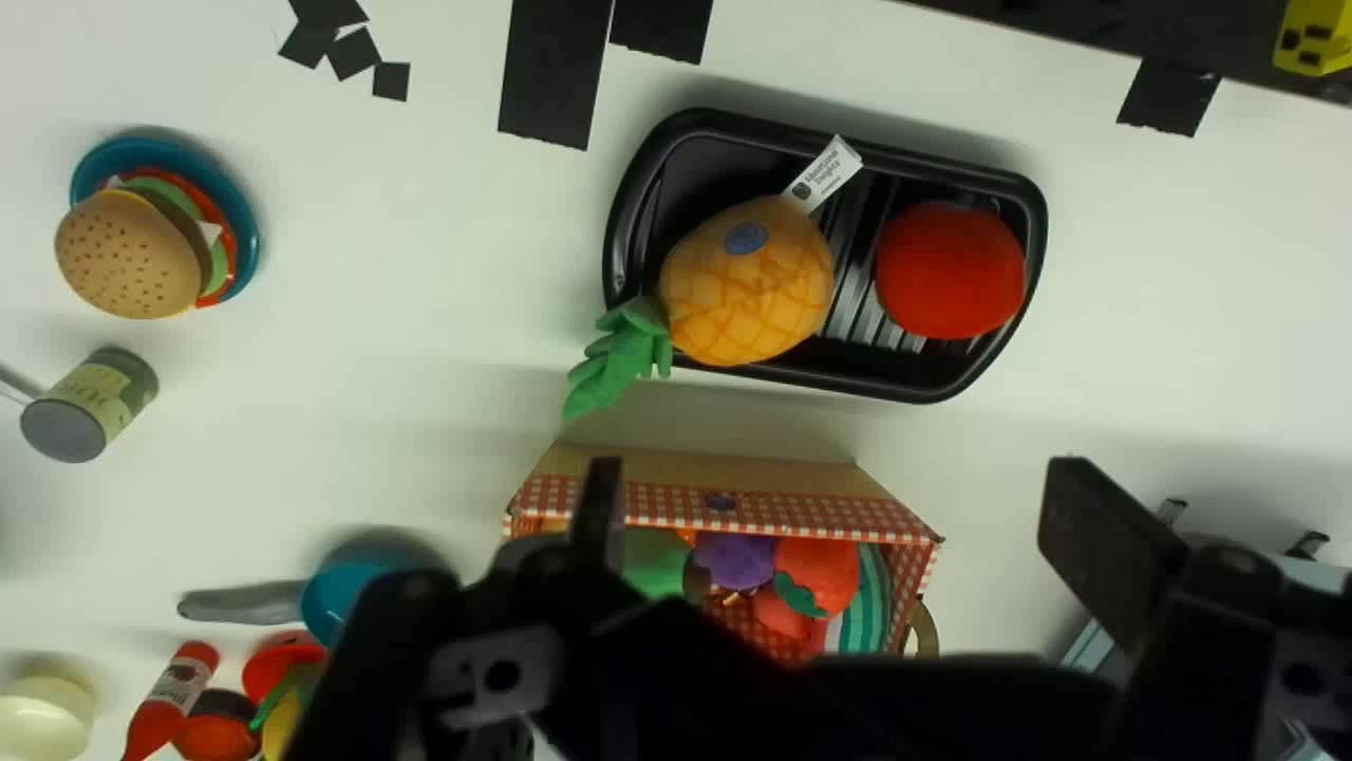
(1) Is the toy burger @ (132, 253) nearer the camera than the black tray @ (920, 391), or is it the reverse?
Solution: The toy burger is nearer.
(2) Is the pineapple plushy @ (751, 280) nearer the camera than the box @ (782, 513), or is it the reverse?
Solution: The pineapple plushy is nearer.
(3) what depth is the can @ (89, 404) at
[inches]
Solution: The can @ (89, 404) sits about 17.7in away.
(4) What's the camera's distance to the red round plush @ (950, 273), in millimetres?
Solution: Roughly 412mm.
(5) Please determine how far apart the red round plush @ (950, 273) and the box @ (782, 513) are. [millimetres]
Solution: It comes to 172mm.
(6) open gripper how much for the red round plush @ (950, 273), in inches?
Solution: Something like 3.1in.
